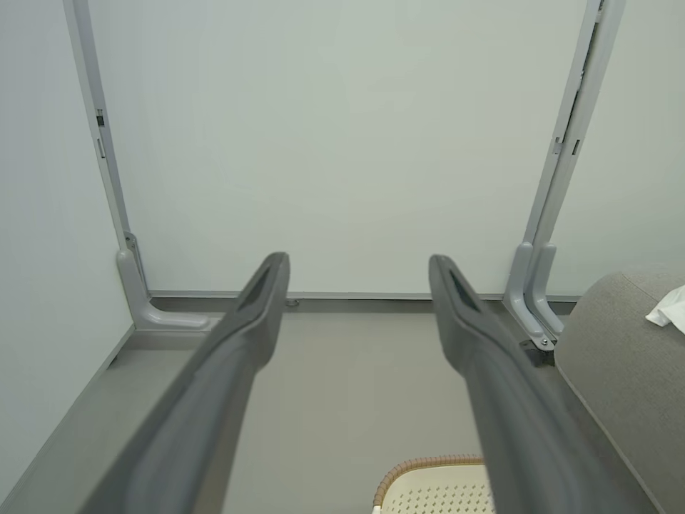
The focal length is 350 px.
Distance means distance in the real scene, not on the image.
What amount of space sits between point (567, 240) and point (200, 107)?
916 millimetres

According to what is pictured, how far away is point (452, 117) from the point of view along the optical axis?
73.0 centimetres

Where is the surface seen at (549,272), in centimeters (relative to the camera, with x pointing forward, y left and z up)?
(89.9, -54.1, -4.0)

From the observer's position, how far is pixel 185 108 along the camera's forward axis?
68.6 cm

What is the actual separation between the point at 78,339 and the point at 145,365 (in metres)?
0.213

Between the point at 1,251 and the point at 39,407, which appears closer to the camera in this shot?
the point at 1,251

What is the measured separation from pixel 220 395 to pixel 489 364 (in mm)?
54

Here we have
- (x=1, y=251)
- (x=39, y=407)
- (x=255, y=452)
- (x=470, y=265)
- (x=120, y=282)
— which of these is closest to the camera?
(x=1, y=251)

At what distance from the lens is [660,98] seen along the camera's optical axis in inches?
28.56

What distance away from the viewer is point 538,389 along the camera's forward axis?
6.6 centimetres

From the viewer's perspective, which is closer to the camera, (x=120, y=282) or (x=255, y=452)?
(x=255, y=452)

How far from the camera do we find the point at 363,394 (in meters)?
0.732

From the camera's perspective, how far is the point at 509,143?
0.762m

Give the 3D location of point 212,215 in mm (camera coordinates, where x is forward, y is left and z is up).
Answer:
(794, 293, 93)

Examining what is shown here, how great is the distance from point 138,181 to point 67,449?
0.520 m

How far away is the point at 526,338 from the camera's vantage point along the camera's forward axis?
0.847m

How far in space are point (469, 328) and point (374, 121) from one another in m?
0.711

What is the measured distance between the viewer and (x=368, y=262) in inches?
34.43

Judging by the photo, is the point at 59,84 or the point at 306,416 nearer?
the point at 59,84

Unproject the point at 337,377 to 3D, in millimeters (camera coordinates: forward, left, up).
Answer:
(766, 11, -260)

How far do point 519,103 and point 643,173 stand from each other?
1.239 ft

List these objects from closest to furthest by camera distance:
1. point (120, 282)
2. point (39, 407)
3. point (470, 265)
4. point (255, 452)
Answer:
point (39, 407) → point (255, 452) → point (120, 282) → point (470, 265)

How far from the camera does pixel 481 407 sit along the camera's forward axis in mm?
73
